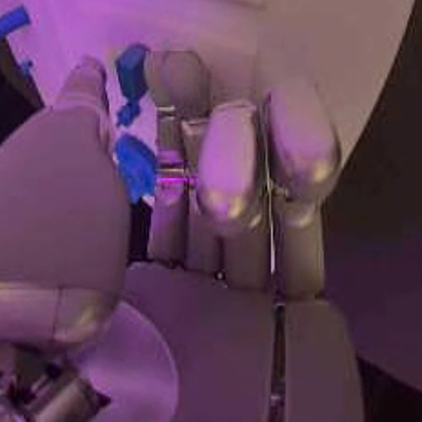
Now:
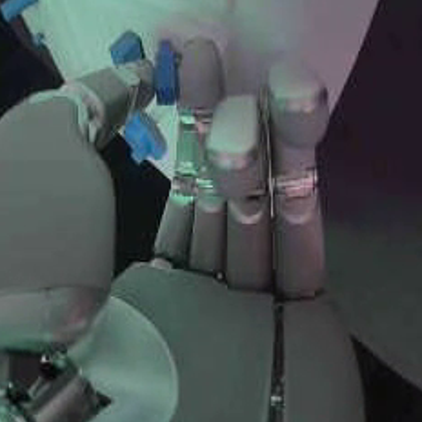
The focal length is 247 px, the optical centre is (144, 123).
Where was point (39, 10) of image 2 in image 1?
[27, 33]
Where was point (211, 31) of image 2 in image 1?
[236, 37]
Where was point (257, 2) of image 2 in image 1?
out of view
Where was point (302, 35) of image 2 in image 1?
[346, 30]
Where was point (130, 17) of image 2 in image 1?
[138, 27]
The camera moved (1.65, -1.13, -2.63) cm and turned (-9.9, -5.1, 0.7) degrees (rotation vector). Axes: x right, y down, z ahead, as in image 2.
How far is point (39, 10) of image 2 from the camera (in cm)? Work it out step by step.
In image 1: (27, 33)
Lens distortion: too large to triangulate
Depth ≈ 26.2 cm
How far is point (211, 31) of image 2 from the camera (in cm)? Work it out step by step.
In image 1: (236, 37)
Lens distortion: too large to triangulate
Depth ≈ 11.3 cm
